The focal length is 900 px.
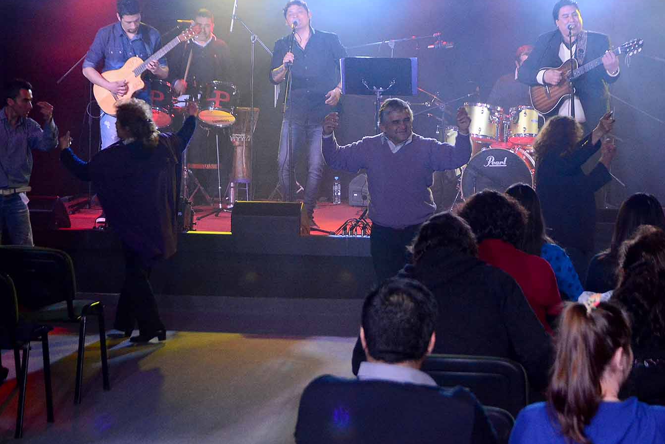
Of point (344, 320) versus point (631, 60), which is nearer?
point (344, 320)

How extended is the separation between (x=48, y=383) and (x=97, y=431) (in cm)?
36

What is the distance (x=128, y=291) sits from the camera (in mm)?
6172

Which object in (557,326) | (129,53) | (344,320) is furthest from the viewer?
(129,53)

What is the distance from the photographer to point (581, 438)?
212 cm

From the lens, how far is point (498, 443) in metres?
2.53

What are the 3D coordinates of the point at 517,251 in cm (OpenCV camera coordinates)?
(77, 12, 374)

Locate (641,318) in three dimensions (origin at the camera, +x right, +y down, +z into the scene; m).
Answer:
(1.06, 0.33, 3.09)

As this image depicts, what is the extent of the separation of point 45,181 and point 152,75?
7.46 feet

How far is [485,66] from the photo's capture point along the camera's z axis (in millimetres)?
10864

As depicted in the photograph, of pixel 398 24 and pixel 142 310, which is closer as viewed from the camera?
pixel 142 310

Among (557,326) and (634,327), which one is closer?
(557,326)

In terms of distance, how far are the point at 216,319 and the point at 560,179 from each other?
2969 millimetres

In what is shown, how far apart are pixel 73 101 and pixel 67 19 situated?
1.00 metres

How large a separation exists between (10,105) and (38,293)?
210cm

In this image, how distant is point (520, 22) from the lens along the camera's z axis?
1072cm

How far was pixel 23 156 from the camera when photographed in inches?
262

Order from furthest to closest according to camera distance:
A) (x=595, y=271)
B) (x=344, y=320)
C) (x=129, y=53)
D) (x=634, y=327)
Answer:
(x=129, y=53) > (x=344, y=320) > (x=595, y=271) > (x=634, y=327)

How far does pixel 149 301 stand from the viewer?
6.19m

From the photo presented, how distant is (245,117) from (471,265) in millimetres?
6993

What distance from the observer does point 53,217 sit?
26.1 feet

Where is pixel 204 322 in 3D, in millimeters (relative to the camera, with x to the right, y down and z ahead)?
(-976, 765, 6933)

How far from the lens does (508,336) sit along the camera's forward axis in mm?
3288
